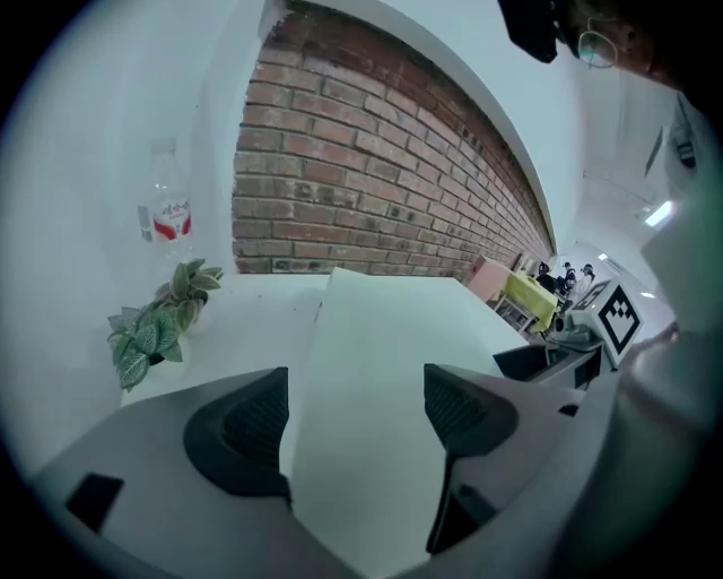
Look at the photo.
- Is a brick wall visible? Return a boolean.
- True
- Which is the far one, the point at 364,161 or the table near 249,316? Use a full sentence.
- Given the point at 364,161 and the table near 249,316, the farther one from the lens is the point at 364,161.
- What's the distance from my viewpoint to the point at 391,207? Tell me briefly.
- The point at 391,207 lies at roughly 0.564m from the camera.
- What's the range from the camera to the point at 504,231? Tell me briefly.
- The point at 504,231 is at a depth of 1.015m.
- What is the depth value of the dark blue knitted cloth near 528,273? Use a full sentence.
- No dark blue knitted cloth in view, so I can't say.
